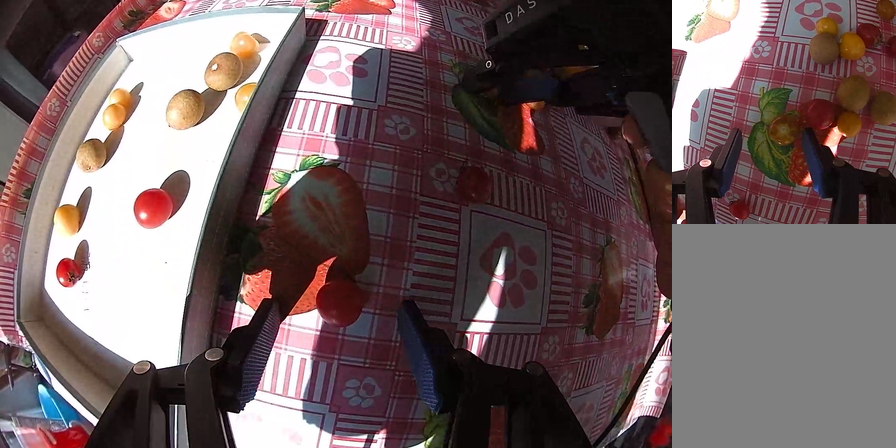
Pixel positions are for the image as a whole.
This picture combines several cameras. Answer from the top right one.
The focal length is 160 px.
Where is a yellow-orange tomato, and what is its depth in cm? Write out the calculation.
Pixel: (784, 129)
Edges: (771, 139), (799, 119)
Apparent size = √((799 - 771)² + (139 - 119)²) = 34 px
Real size ≈ 2.5 cm
Depth = focal length × real size / apparent size = 160 × 2.5 / 34 = 11.8 cm
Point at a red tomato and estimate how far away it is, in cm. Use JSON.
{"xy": [821, 113], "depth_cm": 10.9}
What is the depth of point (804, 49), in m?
0.137
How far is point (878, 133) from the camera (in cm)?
11.0
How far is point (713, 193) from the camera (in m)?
0.063
